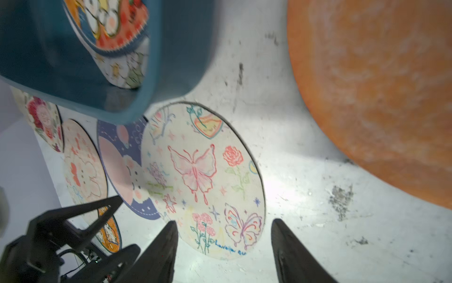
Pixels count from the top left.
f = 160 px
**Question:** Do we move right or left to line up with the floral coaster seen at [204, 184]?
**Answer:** left

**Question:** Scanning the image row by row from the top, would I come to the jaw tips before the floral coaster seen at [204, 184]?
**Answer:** Nope.

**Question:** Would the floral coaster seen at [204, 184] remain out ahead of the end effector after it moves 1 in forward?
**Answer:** Yep.

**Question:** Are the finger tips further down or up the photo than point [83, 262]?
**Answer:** Up.

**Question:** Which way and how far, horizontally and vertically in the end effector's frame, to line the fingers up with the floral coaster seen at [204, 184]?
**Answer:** Left: 0.9 in, then down: 1.4 in.

